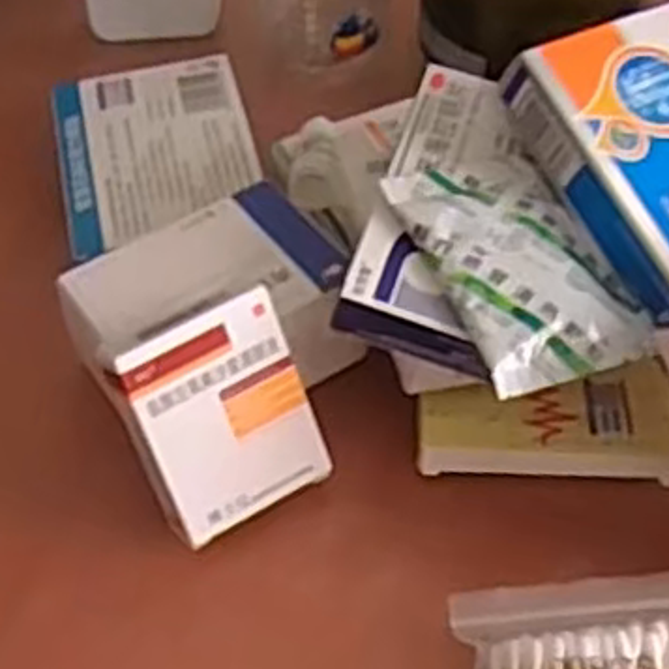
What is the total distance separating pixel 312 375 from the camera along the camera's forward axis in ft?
1.494

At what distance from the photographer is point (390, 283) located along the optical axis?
0.410 m

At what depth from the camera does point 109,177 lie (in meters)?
0.535

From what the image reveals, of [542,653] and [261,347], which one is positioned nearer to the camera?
[542,653]

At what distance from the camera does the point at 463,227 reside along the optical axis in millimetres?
416

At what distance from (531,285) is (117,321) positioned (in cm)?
15.2

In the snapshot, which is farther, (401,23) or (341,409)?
(401,23)

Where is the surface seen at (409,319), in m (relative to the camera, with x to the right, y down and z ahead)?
(0.026, -0.005, 0.405)

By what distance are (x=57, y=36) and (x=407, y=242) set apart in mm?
320

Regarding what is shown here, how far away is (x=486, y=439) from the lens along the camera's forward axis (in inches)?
17.43

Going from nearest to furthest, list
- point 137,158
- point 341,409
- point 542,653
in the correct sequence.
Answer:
1. point 542,653
2. point 341,409
3. point 137,158

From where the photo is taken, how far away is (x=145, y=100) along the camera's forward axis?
1.873 ft

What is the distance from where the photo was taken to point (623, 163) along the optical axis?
0.416 m

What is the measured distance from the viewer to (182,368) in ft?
1.305

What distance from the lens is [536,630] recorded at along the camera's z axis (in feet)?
1.237

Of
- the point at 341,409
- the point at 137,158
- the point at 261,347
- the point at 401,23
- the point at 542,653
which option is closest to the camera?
the point at 542,653

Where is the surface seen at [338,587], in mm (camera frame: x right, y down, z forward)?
(1, 92, 415)

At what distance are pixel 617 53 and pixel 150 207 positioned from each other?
8.25 inches

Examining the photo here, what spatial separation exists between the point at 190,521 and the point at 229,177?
0.187 m

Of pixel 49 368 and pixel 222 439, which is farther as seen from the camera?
pixel 49 368

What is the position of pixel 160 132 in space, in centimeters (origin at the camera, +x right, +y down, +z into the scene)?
(-8.4, -9.8, 55.5)

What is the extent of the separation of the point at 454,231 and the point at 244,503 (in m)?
0.124

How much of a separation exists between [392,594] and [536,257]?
0.428ft
